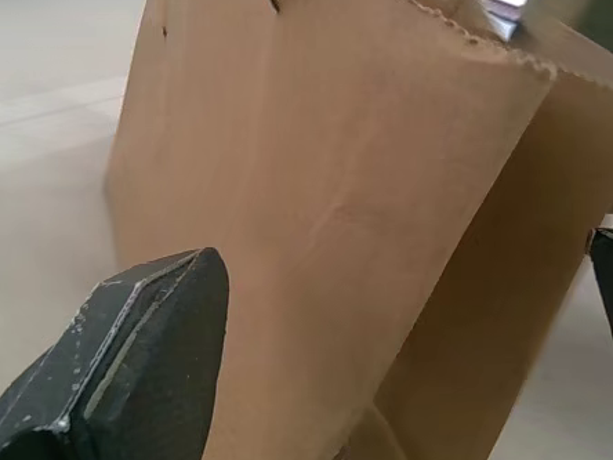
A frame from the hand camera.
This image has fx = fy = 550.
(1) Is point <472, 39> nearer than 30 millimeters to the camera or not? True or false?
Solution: false
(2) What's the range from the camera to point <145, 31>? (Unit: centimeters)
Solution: 22.4
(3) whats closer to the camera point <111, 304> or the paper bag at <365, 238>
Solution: point <111, 304>
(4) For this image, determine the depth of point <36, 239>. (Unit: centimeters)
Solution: 24.7
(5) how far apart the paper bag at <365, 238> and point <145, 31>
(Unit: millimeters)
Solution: 167
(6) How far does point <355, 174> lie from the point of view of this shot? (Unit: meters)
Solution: 0.100
